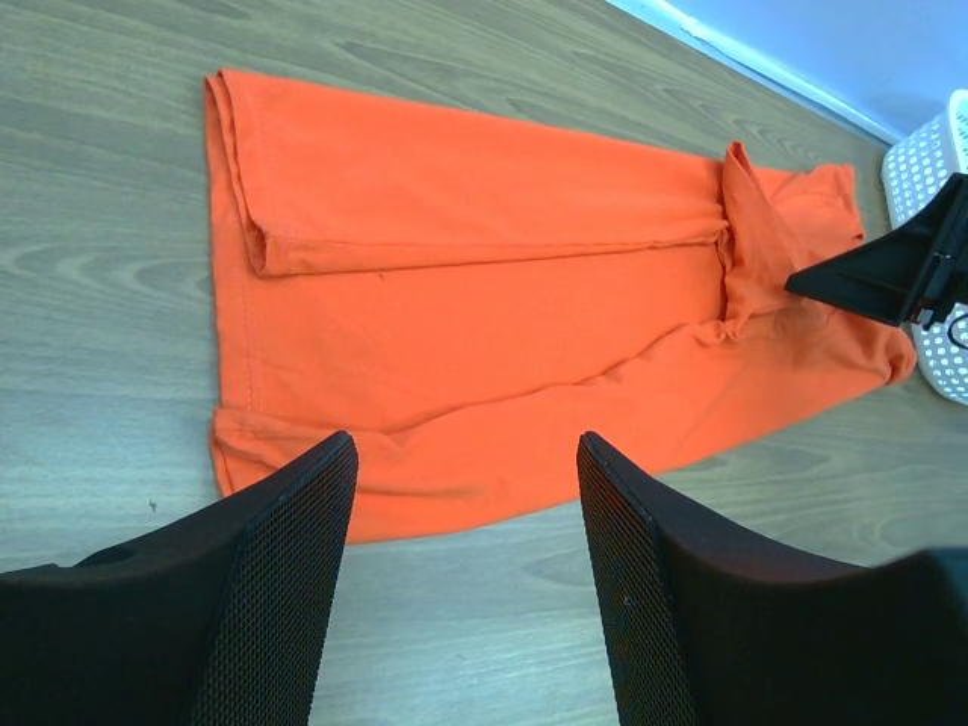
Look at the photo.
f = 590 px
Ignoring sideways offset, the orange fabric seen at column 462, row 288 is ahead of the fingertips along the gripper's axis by 18.6 cm.
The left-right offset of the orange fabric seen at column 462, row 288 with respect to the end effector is 1.0 cm to the left.
